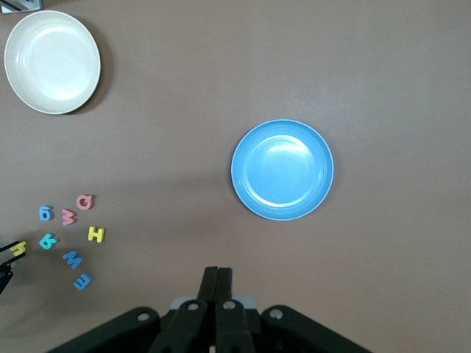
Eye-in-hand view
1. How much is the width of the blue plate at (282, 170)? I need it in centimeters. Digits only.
20
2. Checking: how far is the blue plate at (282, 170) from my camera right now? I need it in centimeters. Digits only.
57
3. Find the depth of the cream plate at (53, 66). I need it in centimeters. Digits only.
58
